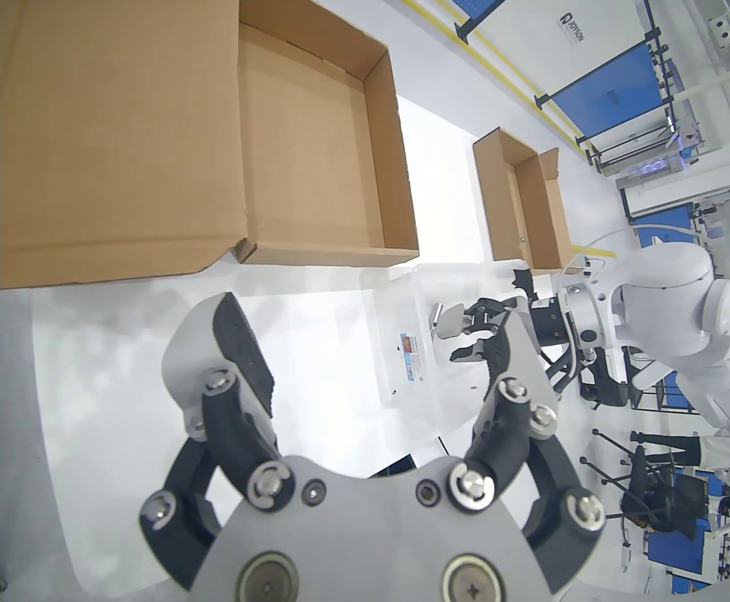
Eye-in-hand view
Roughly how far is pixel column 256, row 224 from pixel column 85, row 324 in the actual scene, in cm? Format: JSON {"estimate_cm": 17.8}
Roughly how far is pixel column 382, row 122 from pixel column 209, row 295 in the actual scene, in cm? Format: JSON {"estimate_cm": 34.6}
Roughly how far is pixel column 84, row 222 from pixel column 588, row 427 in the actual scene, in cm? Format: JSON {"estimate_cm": 370.5}
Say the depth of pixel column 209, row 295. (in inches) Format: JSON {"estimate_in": 10.7}
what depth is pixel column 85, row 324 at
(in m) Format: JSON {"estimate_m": 0.209}
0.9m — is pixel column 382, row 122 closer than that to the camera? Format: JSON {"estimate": true}
